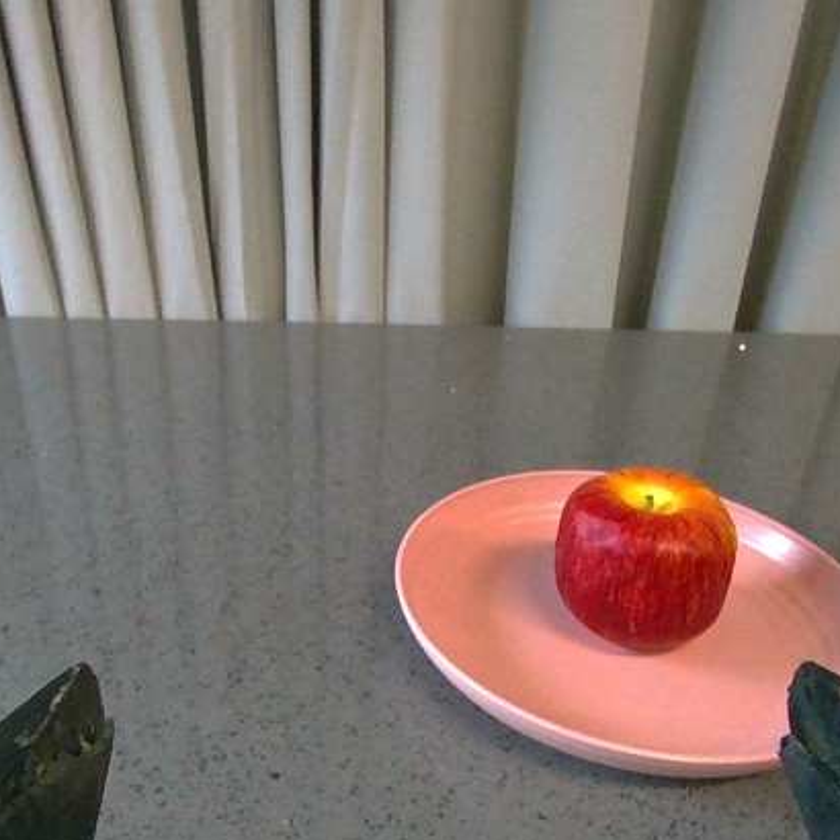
Before grasping, the arm should get the shallow pink plate at pixel (697, 707) into the image centre. Should the camera yaw right or left? -> right
Suppose the apple gets nudged to the left in the picture; would it end up more centred? -> yes
Scanning the photo from its left edge to its right, does the centre come before or after the apple? -> before
As a diptych made by cutting this image in two, which panel shows the part of the shallow pink plate at pixel (697, 707), right or left? -> right
